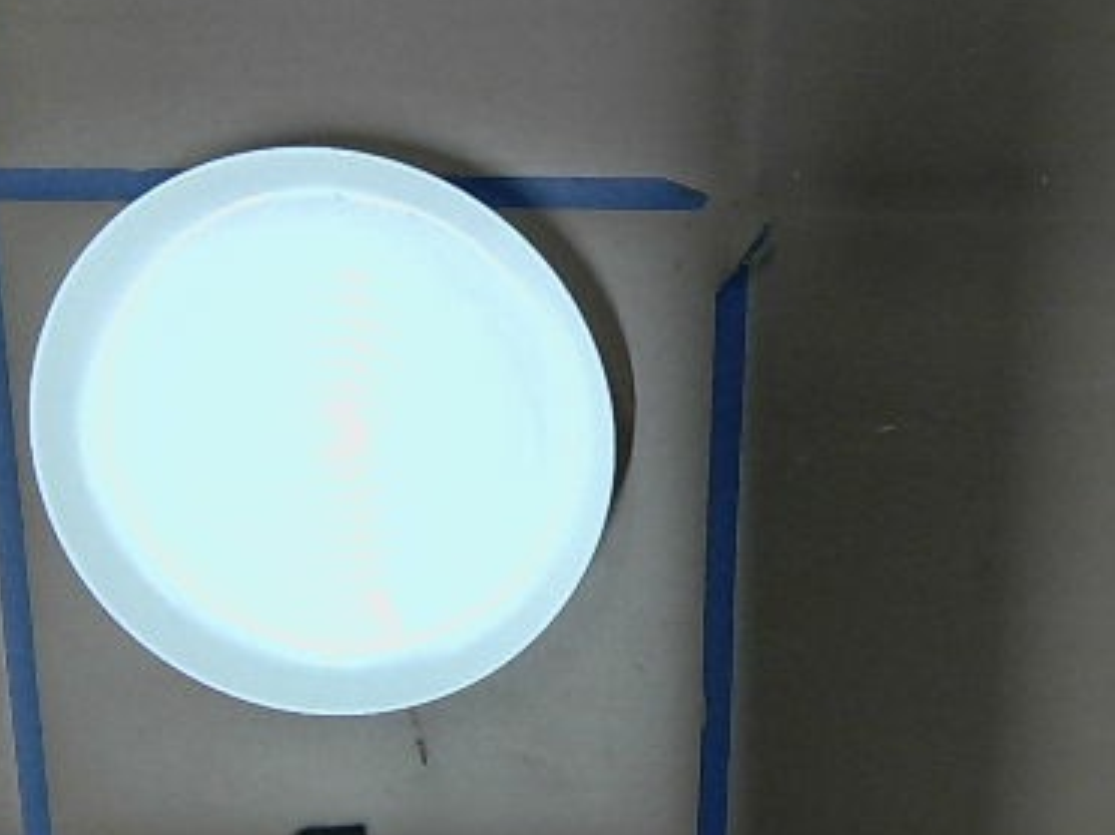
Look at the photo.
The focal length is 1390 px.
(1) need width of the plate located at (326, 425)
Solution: approx. 18.6cm
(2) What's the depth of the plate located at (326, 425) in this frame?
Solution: approx. 44.6cm
